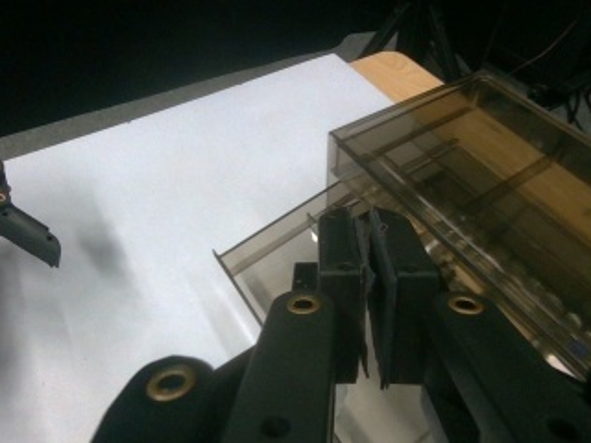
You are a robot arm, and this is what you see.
The distance between the lens and point (154, 272) is 0.305 meters.
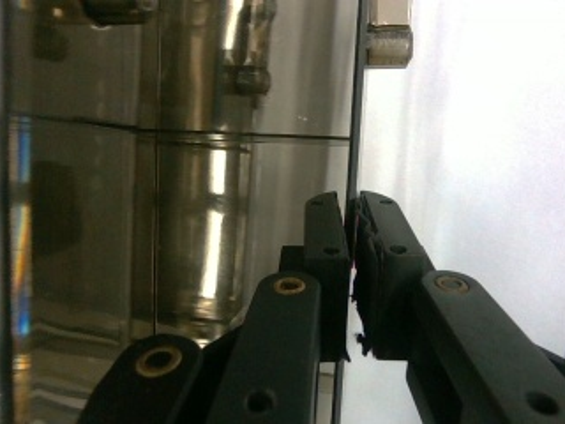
The distance between the lens and point (219, 295) is 0.166 meters.
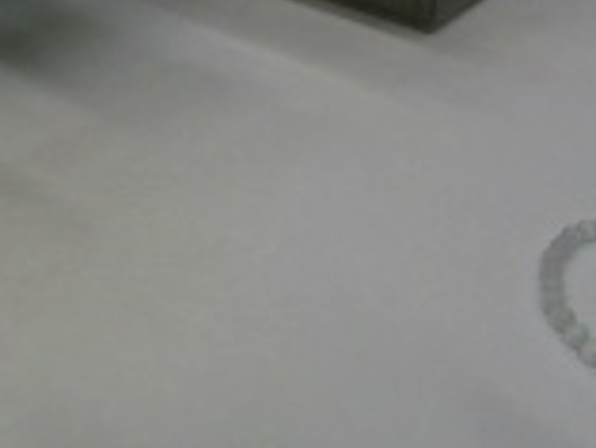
The distance between the lens and point (377, 165) is 0.257 meters.
